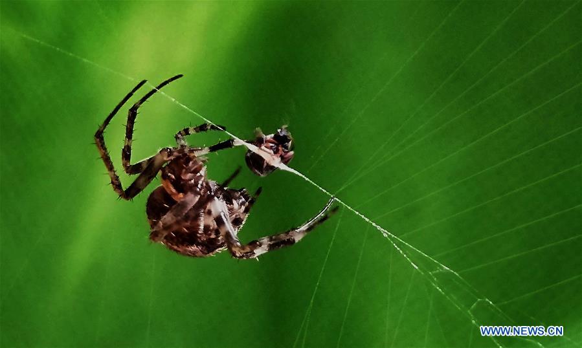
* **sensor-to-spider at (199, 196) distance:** 7 cm
